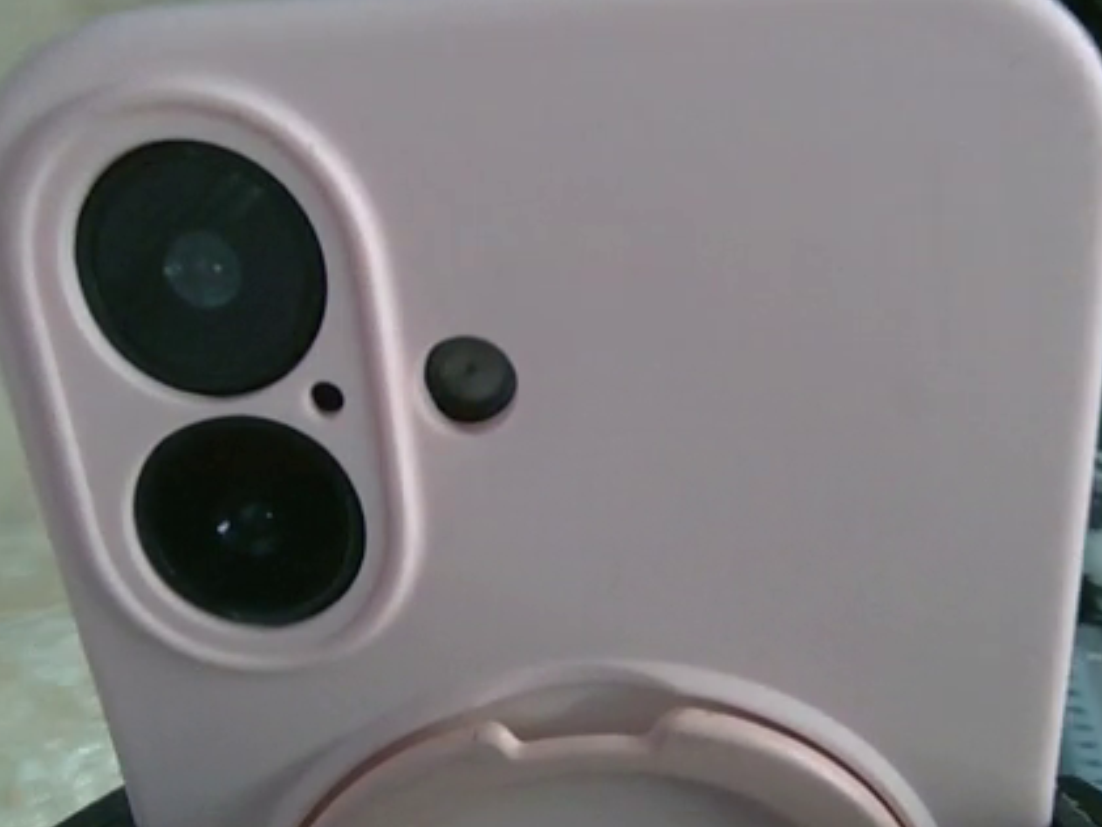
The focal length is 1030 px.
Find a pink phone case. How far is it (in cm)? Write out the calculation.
Position in the image: (739, 427)
Edges: (51, 532), (1082, 532)
Span in the image = 1082 - 51 = 1031 px
Physical span ~ 7.1 cm
Depth = focal length * physical span / span in the image = 1030 * 7.1 / 1031 = 7.1 cm
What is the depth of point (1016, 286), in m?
0.064
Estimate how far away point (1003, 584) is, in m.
0.070
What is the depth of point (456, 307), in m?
0.063
